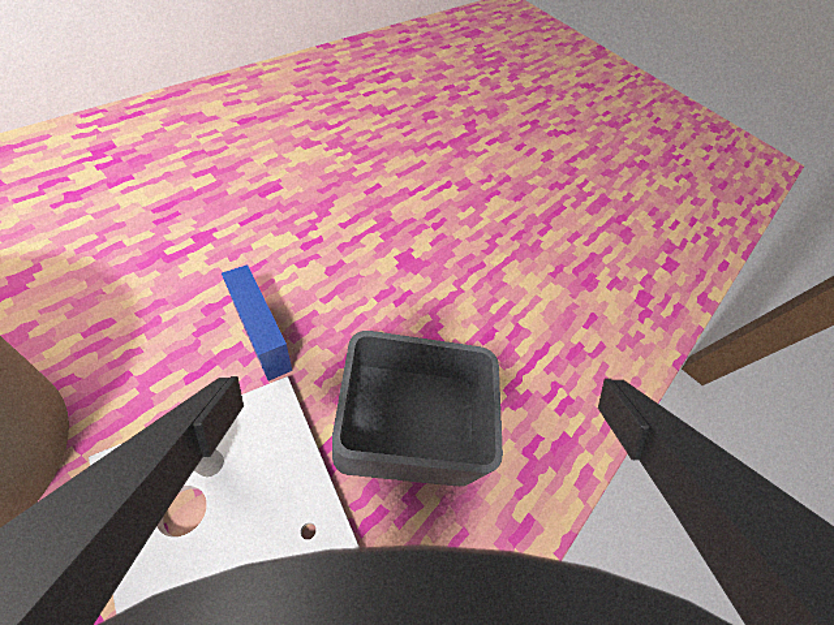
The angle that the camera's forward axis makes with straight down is 33 degrees.
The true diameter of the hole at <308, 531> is 0.4 inches.
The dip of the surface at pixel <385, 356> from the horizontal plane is 90 degrees.
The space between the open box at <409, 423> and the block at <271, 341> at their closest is 2.0 inches.
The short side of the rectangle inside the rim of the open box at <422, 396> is 3.6 inches.
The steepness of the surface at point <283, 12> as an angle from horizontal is 90 degrees.
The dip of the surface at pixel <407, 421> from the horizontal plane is 0 degrees.
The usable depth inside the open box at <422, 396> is 2.4 inches.
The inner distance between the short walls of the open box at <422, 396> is 4.6 inches.
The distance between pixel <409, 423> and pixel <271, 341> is 5.5 inches.
